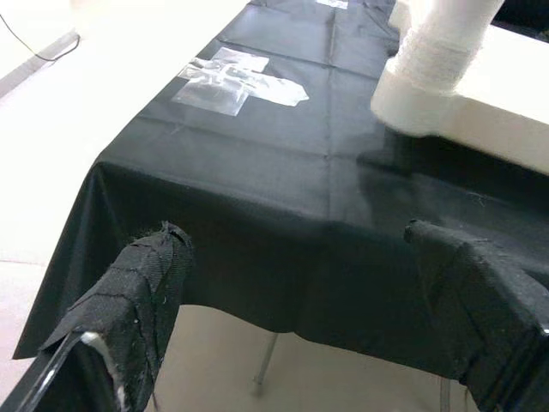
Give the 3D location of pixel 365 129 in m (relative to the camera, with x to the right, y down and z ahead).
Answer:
(0.073, -0.064, 0.291)

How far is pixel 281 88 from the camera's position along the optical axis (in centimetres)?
31.8

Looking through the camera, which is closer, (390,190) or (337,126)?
(390,190)

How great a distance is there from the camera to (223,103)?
276 millimetres

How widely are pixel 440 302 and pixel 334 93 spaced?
0.284m

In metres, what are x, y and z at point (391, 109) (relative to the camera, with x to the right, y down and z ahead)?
(0.085, -0.072, 0.260)

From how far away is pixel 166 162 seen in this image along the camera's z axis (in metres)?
0.210

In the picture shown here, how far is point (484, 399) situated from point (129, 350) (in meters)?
0.069

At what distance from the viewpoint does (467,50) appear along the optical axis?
22.6cm

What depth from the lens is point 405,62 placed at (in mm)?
241

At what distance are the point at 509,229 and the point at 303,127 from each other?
0.525 ft

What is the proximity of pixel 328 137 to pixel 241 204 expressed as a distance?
10.3 centimetres

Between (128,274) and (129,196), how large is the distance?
0.488ft

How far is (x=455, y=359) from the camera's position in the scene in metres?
0.078

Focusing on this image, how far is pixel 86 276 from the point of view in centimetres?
21.6

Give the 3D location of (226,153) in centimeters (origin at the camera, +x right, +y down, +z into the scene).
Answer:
(-3.5, -3.4, 22.8)

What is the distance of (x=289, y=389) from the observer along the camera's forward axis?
0.799 metres

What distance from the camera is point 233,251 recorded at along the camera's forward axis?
215 millimetres

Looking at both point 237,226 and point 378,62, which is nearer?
point 237,226

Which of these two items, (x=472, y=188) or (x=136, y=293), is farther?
(x=472, y=188)

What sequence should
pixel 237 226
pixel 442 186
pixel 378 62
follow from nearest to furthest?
1. pixel 237 226
2. pixel 442 186
3. pixel 378 62

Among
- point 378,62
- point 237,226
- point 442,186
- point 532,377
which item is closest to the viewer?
point 532,377

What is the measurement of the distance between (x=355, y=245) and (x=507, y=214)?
12.4cm
